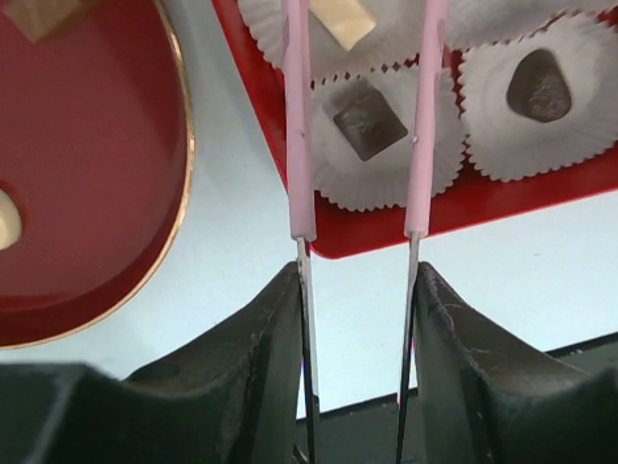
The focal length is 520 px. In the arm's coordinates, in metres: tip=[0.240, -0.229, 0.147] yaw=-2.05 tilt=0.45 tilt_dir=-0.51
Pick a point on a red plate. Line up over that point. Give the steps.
Red plate: pixel (83, 132)
Going straight down, the gripper lands at: (358, 144)
Offset right in the picture ≈ -0.142 m
Offset up in the picture ≈ 0.003 m
Picture right, in the arm's axes = (cos(yaw), sin(yaw)) = (cos(-2.05), sin(-2.05)) = (-0.461, -0.887)
Picture up, in the arm's axes = (-sin(yaw), cos(yaw)) = (0.887, -0.461)
Move = offset right * picture right + offset up * picture up = -0.142 * (-0.461, -0.887) + 0.003 * (0.887, -0.461) = (0.068, 0.125) m
Goal = tip + move = (0.240, -0.229) + (0.068, 0.125) = (0.308, -0.104) m
Distance to move = sqrt(0.068^2 + 0.125^2) = 0.142 m
Already lined up (within 0.02 m)? 0.142 >= 0.02, so no
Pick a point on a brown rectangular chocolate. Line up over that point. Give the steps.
Brown rectangular chocolate: pixel (50, 7)
Going straight down, the gripper lands at: (358, 144)
Offset right in the picture ≈ -0.134 m
Offset up in the picture ≈ 0.065 m
Picture right, in the arm's axes = (cos(yaw), sin(yaw)) = (cos(-2.05), sin(-2.05)) = (-0.461, -0.887)
Picture up, in the arm's axes = (-sin(yaw), cos(yaw)) = (0.887, -0.461)
Move = offset right * picture right + offset up * picture up = -0.134 * (-0.461, -0.887) + 0.065 * (0.887, -0.461) = (0.119, 0.089) m
Goal = tip + move = (0.240, -0.229) + (0.119, 0.089) = (0.359, -0.140) m
Distance to move = sqrt(0.119^2 + 0.089^2) = 0.149 m
Already lined up (within 0.02 m)? 0.149 >= 0.02, so no
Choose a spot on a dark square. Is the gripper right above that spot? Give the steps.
Dark square: pixel (365, 119)
Going straight down, the gripper lands at: (358, 144)
Offset right in the picture ≈ 0.004 m
Offset up in the picture ≈ 0.012 m
Picture right, in the arm's axes = (cos(yaw), sin(yaw)) = (cos(-2.05), sin(-2.05)) = (-0.461, -0.887)
Picture up, in the arm's axes = (-sin(yaw), cos(yaw)) = (0.887, -0.461)
Move = offset right * picture right + offset up * picture up = 0.004 * (-0.461, -0.887) + 0.012 * (0.887, -0.461) = (0.009, -0.009) m
Goal = tip + move = (0.240, -0.229) + (0.009, -0.009) = (0.249, -0.238) m
Distance to move = sqrt(0.009^2 + (-0.009)^2) = 0.013 m
Lined up (within 0.02 m)? 0.013 < 0.02, so yes
